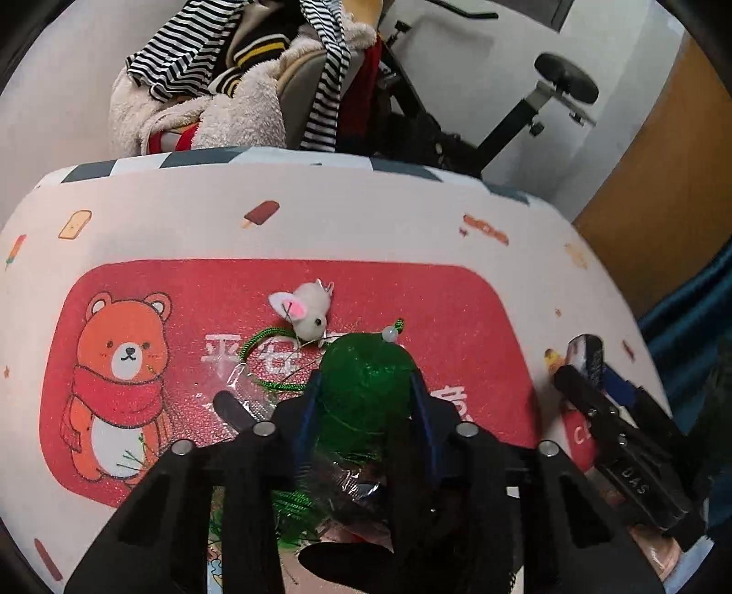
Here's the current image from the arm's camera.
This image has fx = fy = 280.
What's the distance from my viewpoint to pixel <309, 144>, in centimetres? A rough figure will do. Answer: Around 46 cm.
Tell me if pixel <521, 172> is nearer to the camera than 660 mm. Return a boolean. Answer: False
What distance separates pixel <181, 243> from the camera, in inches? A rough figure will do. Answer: 7 in.
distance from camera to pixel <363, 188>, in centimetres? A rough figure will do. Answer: That's 28 cm.
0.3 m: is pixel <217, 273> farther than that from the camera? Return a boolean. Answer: False
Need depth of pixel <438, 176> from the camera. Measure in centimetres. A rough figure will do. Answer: About 34 cm from the camera.
